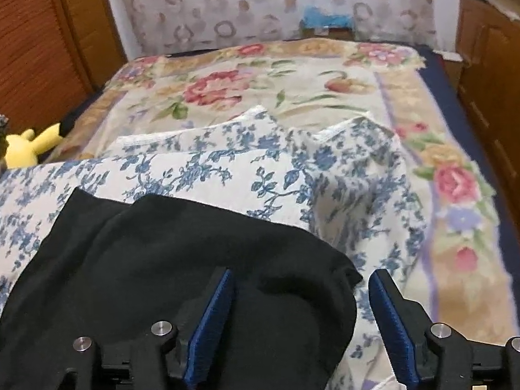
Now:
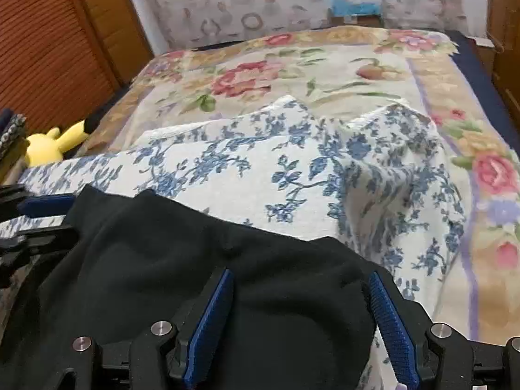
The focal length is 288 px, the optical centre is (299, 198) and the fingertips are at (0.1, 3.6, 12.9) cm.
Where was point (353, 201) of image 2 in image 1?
[320, 208]
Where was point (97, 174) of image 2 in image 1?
[84, 179]
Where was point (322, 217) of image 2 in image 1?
[296, 221]
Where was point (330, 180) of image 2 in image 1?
[302, 190]
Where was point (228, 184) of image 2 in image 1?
[212, 191]
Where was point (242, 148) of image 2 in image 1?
[223, 159]
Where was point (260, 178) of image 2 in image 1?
[241, 187]
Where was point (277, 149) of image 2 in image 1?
[255, 161]
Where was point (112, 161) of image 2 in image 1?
[98, 167]
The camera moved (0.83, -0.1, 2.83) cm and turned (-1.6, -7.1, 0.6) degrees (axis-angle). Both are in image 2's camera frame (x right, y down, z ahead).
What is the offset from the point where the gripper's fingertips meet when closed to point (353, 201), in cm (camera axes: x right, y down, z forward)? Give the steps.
Same point in image 1: (320, 208)
Lens distortion: small
With the camera's turn undone = (320, 208) rotated by (1.6, 7.1, -0.6) degrees = (356, 200)
Shift in x = 356 - 353 = 3 px, too small to triangulate
Depth by eye: about 19.0 cm
Right of the camera = (x - centre x) * depth / focal length = (353 - 299) * 19.0 / 288 = 3.6 cm
Down from the camera = (y - centre y) * depth / focal length = (201 - 198) * 19.0 / 288 = 0.2 cm
From the fingertips = (right, down, depth) - fingertips = (3.6, 0.2, 19.0) - (0.1, 3.6, 12.9) = (3.5, -3.4, 6.1) cm
Between the fingers? no
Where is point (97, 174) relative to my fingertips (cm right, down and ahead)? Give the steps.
Same point in image 1: (84, 179)
Lens distortion: too large to triangulate
Depth by eye: about 24.1 cm
Right of the camera: about -20.7 cm
Down from the camera: about -2.5 cm
From the fingertips = (right, down, depth) - fingertips = (-20.7, -2.5, 24.1) - (0.1, 3.6, 12.9) = (-20.8, -6.1, 11.2) cm
Between the fingers? no
